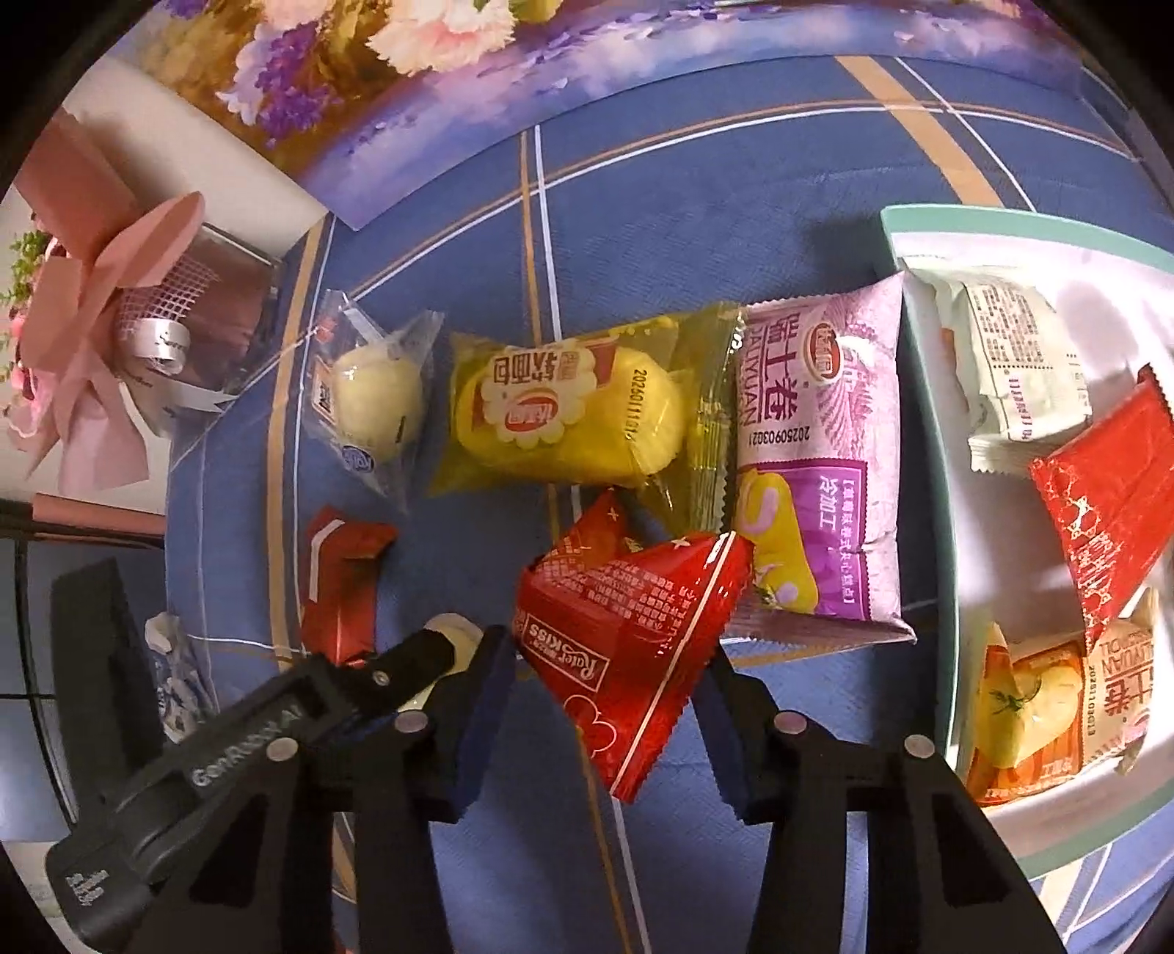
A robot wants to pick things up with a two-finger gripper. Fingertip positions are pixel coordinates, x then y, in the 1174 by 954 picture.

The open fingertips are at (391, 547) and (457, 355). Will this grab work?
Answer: No

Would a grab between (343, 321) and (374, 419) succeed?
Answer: No

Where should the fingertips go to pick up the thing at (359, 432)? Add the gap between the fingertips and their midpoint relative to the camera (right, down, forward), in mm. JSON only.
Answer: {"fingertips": [[343, 476], [407, 307]], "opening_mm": 89, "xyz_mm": [-108, -62, 195]}

